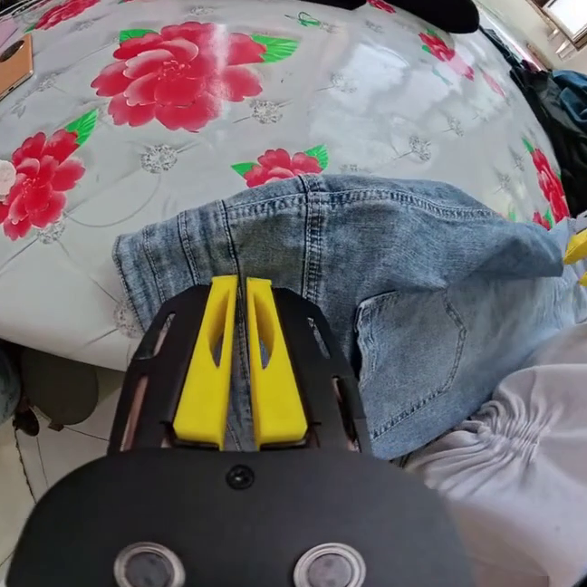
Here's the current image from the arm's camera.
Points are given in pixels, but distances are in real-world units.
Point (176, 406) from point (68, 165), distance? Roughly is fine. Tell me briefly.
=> The distance separating point (176, 406) and point (68, 165) is roughly 299 mm.
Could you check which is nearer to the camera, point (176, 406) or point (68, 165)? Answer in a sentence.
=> Weighing point (176, 406) against point (68, 165) for camera distance, the nearer is point (176, 406).
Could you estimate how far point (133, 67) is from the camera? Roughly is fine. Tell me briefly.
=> The depth of point (133, 67) is 205 mm.
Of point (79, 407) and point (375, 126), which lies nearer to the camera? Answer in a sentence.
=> In the depth comparison of point (79, 407) and point (375, 126), the closer one is point (375, 126).
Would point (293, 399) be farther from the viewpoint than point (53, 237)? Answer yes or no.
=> no
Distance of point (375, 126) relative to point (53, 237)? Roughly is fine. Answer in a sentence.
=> A string stretched from point (53, 237) to point (375, 126) would measure 403 mm.
